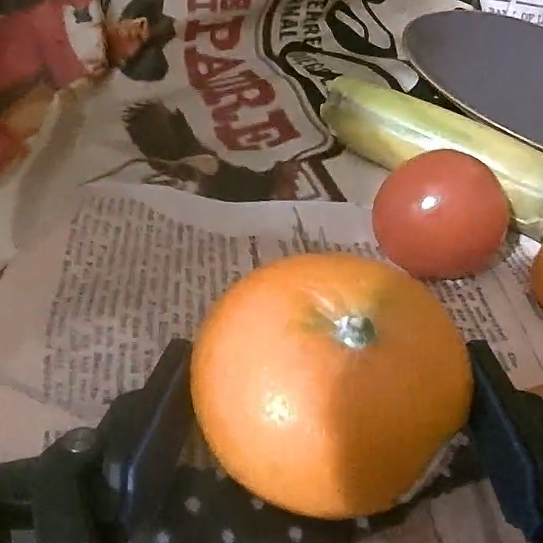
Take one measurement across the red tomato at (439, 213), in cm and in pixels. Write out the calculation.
Physical size ~ 4.6 cm
Opposite edges: (386, 178), (496, 251)
Apparent size = sqrt((496 - 386)**2 + (251 - 178)**2) = 132 px
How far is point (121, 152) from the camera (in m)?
0.20
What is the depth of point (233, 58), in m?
0.27
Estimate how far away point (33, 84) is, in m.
0.21
